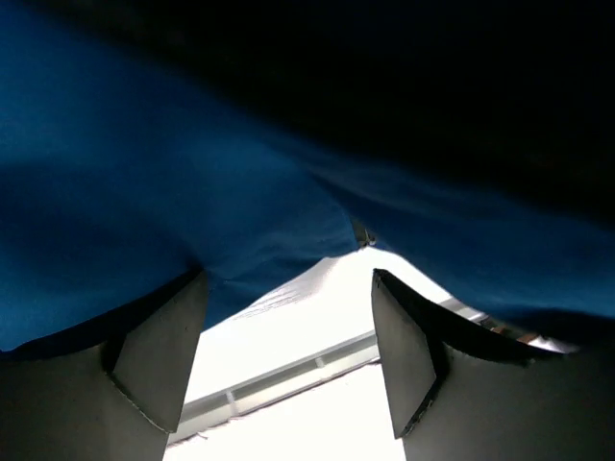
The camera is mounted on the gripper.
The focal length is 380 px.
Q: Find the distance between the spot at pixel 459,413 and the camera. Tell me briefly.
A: The camera sees the spot at pixel 459,413 at a depth of 65 mm.
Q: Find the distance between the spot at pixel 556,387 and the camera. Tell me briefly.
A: The camera sees the spot at pixel 556,387 at a depth of 44 mm.
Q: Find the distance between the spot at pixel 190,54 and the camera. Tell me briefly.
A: The camera sees the spot at pixel 190,54 at a depth of 83 mm.
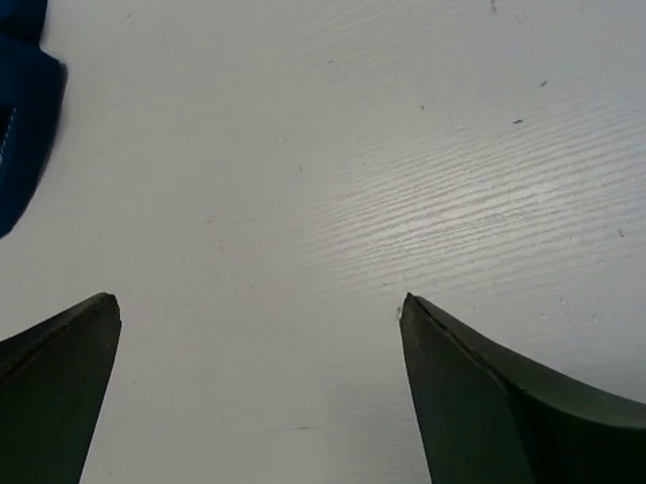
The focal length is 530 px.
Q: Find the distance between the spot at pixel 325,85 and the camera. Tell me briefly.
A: The camera sees the spot at pixel 325,85 at a depth of 333 mm.
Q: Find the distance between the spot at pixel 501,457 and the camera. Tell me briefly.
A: The camera sees the spot at pixel 501,457 at a depth of 85 mm.
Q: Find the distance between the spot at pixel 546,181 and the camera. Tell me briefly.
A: The camera sees the spot at pixel 546,181 at a depth of 272 mm.
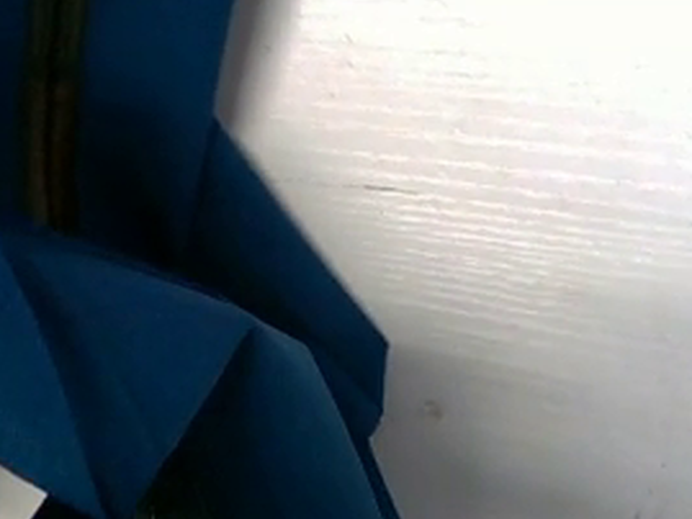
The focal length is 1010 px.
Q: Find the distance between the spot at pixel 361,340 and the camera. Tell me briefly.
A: The camera sees the spot at pixel 361,340 at a depth of 237 mm.
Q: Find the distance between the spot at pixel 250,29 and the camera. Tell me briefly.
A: The camera sees the spot at pixel 250,29 at a depth of 237 mm.
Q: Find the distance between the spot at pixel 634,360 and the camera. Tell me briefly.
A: The camera sees the spot at pixel 634,360 at a depth of 225 mm.
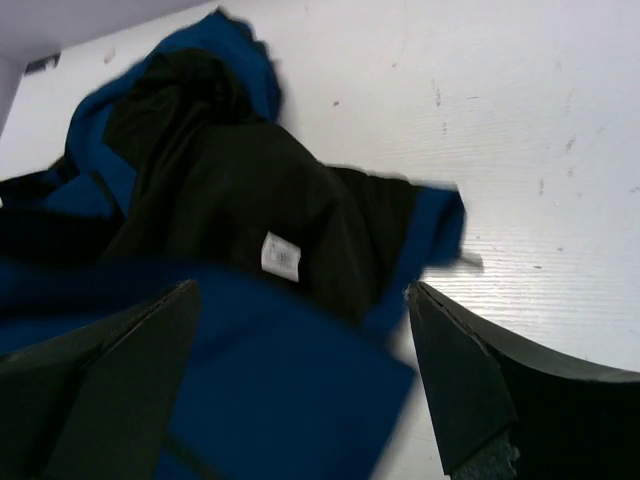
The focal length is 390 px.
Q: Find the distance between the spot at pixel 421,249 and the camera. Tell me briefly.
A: The camera sees the spot at pixel 421,249 at a depth of 335 mm.
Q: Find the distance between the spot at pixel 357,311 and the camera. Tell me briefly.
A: The camera sees the spot at pixel 357,311 at a depth of 333 mm.
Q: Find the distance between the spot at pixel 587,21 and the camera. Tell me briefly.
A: The camera sees the spot at pixel 587,21 at a depth of 348 mm.
